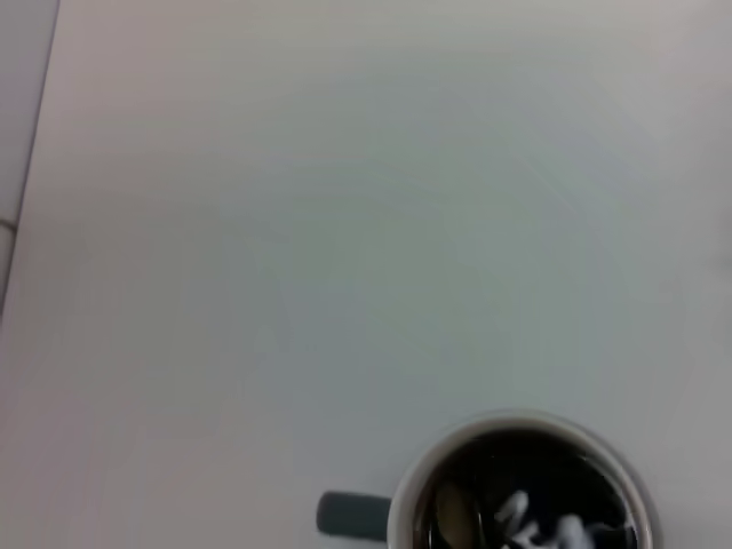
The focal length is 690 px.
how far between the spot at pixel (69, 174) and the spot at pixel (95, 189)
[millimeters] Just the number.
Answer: 25
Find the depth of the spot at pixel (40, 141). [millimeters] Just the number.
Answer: 451
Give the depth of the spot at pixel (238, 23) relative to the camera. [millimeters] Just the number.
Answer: 435
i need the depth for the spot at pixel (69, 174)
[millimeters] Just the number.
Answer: 434
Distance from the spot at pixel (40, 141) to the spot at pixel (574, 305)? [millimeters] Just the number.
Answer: 345
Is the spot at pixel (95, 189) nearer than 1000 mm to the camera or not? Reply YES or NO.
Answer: YES
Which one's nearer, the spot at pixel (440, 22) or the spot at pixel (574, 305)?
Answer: spot at pixel (574, 305)
